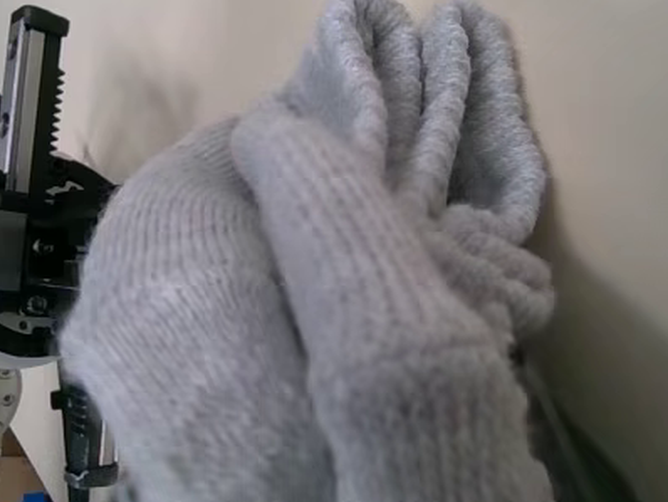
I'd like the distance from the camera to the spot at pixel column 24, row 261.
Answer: The distance between the camera and the spot at pixel column 24, row 261 comes out to 17.8 cm.
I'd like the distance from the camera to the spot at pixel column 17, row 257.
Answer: The distance between the camera and the spot at pixel column 17, row 257 comes out to 17.6 cm.
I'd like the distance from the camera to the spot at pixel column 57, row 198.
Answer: The distance between the camera and the spot at pixel column 57, row 198 comes out to 18.3 cm.
